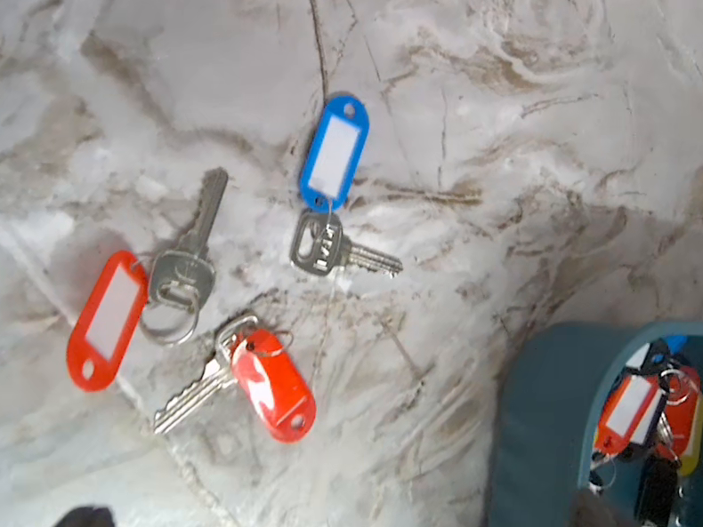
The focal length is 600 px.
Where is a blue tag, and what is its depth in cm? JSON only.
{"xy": [328, 174], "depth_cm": 24.6}
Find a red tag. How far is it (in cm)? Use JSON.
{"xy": [109, 318], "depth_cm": 19.7}
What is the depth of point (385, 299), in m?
0.262
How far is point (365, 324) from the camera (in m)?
0.258
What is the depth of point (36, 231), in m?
0.203
